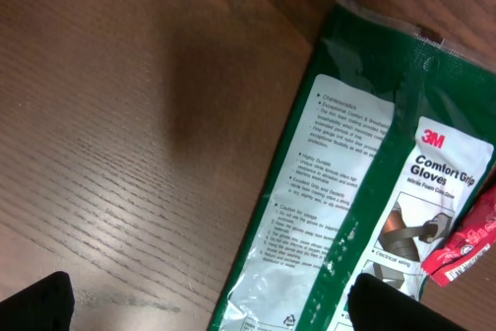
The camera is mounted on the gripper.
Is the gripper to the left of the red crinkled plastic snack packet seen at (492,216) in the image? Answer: Yes
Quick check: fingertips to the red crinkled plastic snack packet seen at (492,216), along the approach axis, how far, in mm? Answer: About 100 millimetres along the axis.
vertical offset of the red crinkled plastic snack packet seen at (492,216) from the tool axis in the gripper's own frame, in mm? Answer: Move the gripper 39 millimetres down.
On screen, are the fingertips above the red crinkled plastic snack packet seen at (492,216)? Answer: No.
